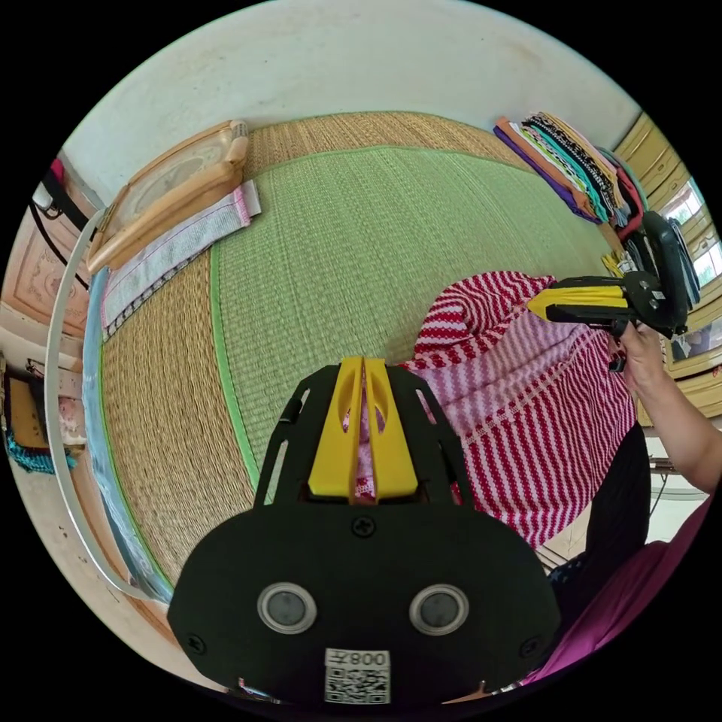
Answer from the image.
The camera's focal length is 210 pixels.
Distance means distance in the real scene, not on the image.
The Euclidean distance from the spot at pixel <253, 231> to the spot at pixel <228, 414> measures 323 mm.
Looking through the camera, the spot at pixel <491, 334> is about 292 mm away.
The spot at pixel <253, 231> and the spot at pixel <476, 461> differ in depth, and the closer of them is the spot at pixel <476, 461>.
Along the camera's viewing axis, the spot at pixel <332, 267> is 311 mm out.
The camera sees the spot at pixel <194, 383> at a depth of 268 mm.
